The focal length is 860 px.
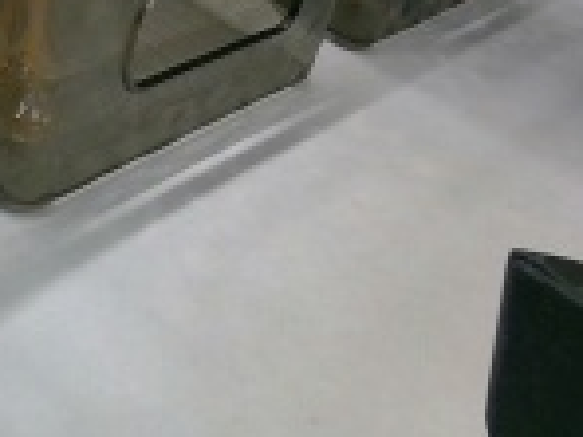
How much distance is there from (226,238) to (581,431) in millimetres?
170

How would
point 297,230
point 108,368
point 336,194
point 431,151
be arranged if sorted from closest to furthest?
point 108,368 → point 297,230 → point 336,194 → point 431,151

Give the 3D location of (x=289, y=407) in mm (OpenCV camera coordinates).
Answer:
(-1, 46, 212)

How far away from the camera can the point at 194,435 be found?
0.645ft

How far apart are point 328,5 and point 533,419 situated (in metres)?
0.24

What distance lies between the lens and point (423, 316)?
0.25 meters

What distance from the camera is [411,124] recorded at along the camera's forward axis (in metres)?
0.34

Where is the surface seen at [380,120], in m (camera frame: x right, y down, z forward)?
(0.031, -0.036, 0.332)

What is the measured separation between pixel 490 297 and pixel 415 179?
5.5 cm

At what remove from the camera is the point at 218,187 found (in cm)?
27.1

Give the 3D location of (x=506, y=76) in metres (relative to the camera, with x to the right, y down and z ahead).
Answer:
(0.088, -0.060, 0.390)

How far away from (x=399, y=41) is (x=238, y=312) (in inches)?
7.67

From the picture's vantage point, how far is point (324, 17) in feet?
1.04

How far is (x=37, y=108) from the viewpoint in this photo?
21.2 cm

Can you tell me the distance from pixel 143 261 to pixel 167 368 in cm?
3.8

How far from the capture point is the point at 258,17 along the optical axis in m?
0.34

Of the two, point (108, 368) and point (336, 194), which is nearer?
point (108, 368)

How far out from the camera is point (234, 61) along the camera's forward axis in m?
0.28

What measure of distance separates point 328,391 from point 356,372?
0.01m

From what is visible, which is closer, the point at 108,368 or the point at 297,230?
the point at 108,368

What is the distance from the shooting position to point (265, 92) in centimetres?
31.5

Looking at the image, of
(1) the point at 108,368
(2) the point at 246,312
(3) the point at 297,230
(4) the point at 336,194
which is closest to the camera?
(1) the point at 108,368

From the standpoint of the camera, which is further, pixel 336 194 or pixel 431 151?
pixel 431 151
